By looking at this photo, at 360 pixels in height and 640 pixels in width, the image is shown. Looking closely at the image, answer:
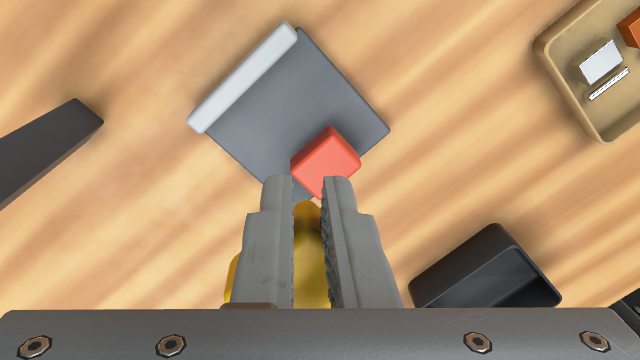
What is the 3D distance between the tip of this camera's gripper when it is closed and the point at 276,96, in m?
0.204

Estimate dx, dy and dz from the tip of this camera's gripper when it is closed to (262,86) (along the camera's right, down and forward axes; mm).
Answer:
(-42, -84, 182)

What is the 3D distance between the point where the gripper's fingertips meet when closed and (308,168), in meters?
0.185

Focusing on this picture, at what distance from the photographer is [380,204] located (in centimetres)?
41.3

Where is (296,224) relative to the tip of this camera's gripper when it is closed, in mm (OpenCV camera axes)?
(-4, 10, -1)

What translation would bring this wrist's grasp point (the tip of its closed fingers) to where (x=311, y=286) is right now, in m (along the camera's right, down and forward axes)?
(0.002, 0.035, 0.000)

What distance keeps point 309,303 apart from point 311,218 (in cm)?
3.5

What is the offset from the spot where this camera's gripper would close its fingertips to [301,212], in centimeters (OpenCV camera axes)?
(-0.2, 0.6, 0.4)

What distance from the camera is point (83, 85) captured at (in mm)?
346

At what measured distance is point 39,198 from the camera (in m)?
0.386

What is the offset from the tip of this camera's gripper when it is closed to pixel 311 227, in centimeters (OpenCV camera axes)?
(0.2, 1.1, -0.6)

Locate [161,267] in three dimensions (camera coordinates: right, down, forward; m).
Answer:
(-0.162, 0.089, 0.428)

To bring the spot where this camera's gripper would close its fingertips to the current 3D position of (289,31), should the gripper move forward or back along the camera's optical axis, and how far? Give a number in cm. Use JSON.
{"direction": "forward", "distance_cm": 14.2}

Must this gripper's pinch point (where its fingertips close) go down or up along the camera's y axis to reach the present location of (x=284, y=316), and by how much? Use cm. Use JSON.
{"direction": "down", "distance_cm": 1.7}

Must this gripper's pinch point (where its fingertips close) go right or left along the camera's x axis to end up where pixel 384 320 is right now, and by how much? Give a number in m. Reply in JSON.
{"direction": "right", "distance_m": 0.017}

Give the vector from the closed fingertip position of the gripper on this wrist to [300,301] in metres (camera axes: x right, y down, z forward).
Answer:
(-0.003, 0.041, 0.003)

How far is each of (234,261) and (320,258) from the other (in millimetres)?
45

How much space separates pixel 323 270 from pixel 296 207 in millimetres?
29

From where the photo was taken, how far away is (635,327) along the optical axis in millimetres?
741

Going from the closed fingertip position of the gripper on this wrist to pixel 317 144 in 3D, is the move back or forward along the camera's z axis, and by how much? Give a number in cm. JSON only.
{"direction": "forward", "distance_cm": 18.1}
